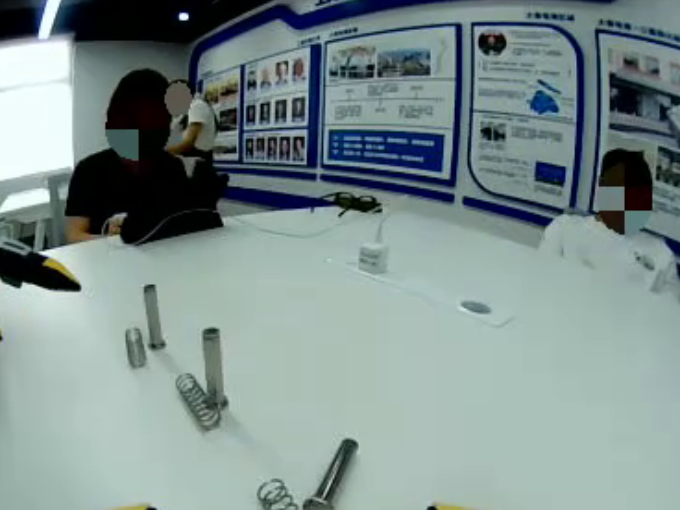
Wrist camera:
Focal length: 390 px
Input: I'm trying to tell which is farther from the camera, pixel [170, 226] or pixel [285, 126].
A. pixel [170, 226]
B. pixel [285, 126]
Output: B
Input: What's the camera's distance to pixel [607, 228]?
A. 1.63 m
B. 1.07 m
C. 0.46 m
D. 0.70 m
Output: B
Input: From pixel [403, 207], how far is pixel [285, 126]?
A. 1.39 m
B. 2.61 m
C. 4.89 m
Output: A
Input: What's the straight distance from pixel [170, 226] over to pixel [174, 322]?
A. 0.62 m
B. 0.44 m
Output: B
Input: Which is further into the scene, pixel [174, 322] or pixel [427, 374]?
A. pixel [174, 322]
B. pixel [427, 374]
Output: A
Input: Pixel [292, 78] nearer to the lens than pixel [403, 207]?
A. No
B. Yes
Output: A
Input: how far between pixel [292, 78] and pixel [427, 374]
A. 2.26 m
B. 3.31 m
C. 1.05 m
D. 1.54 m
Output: B
